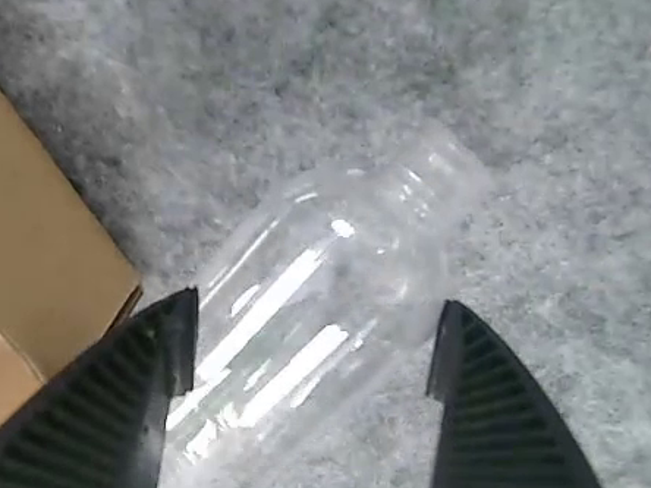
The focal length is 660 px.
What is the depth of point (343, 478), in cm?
18.3
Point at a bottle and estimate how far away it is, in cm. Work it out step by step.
Location: (329, 285)
Opposite edges: (216, 255), (354, 402)
Apparent size = √((354 − 216)² + (402 − 255)²) = 202 px
Real size ≈ 5.3 cm
Depth = focal length × real size ÷ apparent size = 660 × 5.3 ÷ 202 = 17.3 cm
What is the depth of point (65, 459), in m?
0.091
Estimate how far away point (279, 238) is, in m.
0.170
